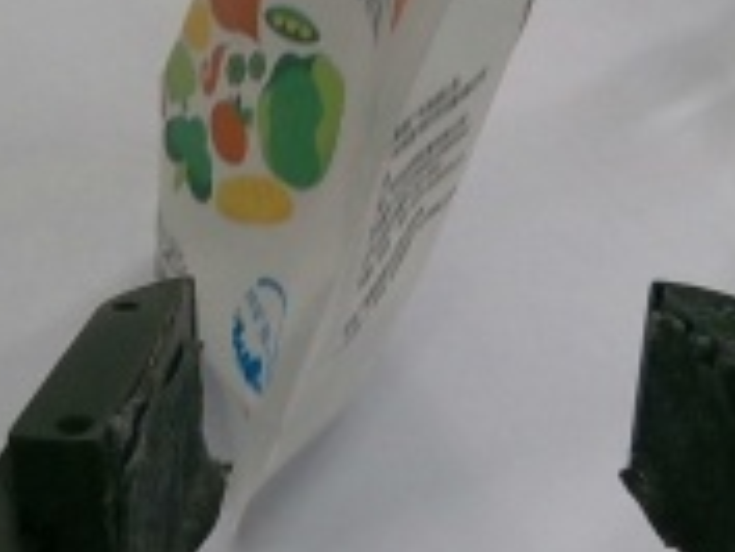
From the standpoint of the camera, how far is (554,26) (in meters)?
0.288

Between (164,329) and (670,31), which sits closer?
(164,329)

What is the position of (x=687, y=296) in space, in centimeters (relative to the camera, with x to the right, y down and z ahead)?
(3.5, 0.2, 10.2)

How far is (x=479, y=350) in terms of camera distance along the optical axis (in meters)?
0.209

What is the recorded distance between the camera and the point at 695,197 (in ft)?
0.860

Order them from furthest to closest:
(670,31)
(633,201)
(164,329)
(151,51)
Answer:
(670,31) → (633,201) → (151,51) → (164,329)

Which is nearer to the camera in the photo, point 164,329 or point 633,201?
point 164,329

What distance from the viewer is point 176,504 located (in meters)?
0.090

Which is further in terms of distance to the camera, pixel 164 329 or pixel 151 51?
pixel 151 51

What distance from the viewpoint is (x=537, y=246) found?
0.764 ft

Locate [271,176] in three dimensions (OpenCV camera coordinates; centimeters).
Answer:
(-1.5, -1.5, 13.7)

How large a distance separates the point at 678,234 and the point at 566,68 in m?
0.063

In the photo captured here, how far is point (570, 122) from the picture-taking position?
0.264 meters

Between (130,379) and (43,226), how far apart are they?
12.6 cm

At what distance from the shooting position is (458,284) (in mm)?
218

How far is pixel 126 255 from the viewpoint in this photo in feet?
0.641

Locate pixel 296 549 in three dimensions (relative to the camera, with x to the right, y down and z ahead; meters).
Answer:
(-0.014, 0.052, 0.169)

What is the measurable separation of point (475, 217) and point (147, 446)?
16.3cm

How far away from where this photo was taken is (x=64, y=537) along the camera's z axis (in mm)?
71

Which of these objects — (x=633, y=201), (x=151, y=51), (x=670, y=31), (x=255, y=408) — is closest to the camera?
(x=255, y=408)

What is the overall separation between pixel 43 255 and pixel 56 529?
12.9 cm

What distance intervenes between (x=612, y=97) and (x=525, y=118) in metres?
0.034

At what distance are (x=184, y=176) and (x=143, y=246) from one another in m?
0.054
